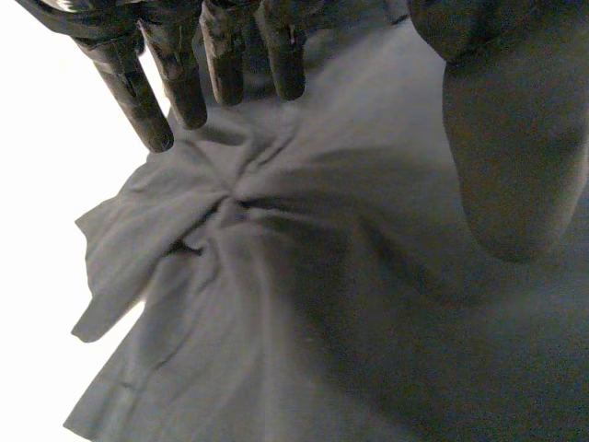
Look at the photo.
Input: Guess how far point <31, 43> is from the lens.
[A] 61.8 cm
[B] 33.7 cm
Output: A
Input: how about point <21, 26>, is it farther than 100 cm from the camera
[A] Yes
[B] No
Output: B
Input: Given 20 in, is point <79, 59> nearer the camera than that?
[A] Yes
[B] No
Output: B
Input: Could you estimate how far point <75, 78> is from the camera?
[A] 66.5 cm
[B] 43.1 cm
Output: A
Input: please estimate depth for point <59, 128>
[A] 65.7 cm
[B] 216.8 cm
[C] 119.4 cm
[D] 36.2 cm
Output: A
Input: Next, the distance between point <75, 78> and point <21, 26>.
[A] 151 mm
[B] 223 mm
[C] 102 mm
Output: C
